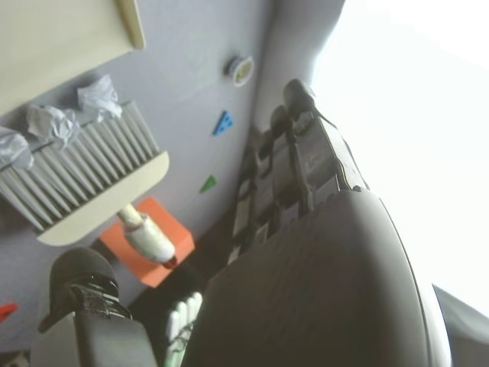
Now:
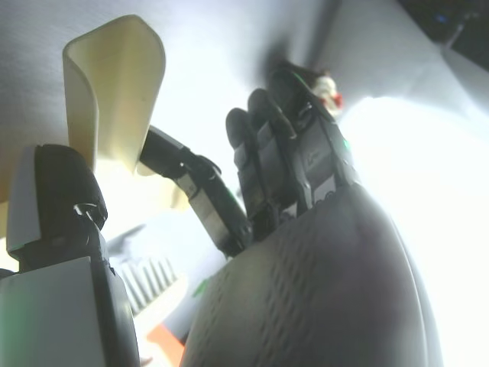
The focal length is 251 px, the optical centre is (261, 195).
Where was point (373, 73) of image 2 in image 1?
out of view
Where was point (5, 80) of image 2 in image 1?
out of view
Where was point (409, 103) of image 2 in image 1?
out of view
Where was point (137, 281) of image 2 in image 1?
[110, 147]
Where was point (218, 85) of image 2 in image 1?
out of view
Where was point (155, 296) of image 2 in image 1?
[135, 167]
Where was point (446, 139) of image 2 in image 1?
out of view
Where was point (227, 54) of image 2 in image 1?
out of view
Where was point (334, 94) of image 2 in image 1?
out of view
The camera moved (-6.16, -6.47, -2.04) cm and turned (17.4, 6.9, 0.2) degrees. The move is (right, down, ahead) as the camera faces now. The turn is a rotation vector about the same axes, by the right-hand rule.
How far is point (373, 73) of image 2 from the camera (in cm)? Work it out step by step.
In image 1: out of view, so can't triangulate
Depth by eye ≈ 29.8 cm
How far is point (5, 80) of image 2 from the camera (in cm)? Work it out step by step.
In image 1: out of view, so can't triangulate
Depth by eye ≈ 10.2 cm
